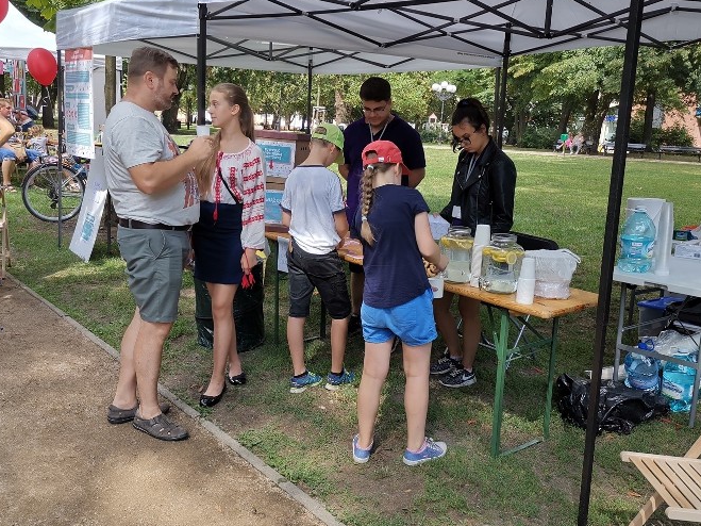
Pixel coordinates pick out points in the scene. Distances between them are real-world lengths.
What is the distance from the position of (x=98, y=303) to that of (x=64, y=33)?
2517 mm

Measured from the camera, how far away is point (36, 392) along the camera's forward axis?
4201mm

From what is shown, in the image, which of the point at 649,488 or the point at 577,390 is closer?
the point at 649,488

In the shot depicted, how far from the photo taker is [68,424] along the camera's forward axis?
150 inches

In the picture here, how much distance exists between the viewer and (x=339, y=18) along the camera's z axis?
5.18 metres

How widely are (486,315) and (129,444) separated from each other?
349cm

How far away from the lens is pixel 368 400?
342cm

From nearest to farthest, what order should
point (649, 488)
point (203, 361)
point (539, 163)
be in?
point (649, 488)
point (203, 361)
point (539, 163)

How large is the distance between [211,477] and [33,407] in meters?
1.36

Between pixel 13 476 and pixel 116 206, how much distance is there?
137 centimetres

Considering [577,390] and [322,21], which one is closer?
[577,390]

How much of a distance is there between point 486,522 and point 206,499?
4.11 feet

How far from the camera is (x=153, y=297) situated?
345 cm

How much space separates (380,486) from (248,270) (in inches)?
55.7

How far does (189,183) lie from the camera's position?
3508 millimetres

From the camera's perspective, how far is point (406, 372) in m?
3.40

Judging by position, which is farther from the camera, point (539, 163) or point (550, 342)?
point (539, 163)

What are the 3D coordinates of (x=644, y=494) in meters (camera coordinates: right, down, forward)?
(1.40, 1.11, 3.33)

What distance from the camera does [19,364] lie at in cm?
462

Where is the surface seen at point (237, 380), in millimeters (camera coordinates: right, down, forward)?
(-716, 747, 4405)

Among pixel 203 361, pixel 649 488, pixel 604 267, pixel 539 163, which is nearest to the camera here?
pixel 604 267

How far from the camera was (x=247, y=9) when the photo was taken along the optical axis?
4813 millimetres

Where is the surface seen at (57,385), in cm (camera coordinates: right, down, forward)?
(-182, 77, 431)
